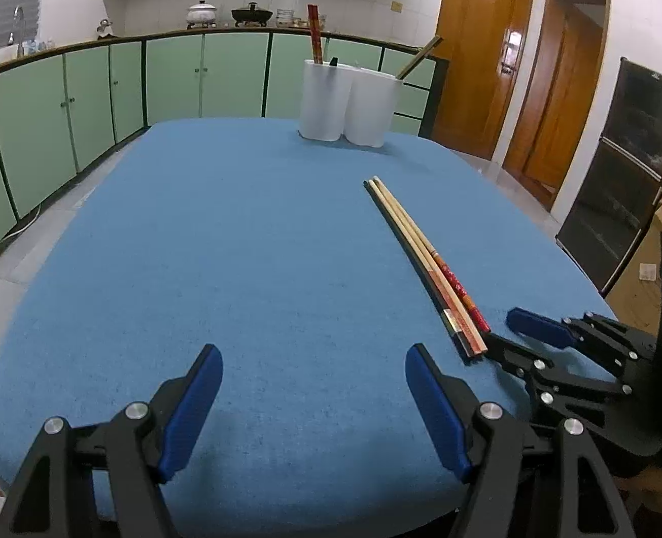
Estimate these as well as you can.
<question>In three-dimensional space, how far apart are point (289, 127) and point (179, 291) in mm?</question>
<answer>approx 409 mm</answer>
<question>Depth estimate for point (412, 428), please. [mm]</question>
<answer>140 mm, roughly.</answer>
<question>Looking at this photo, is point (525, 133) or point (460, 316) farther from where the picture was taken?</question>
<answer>Point (525, 133) is further away.</answer>
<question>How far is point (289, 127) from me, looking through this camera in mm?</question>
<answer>Its depth is about 498 mm.</answer>
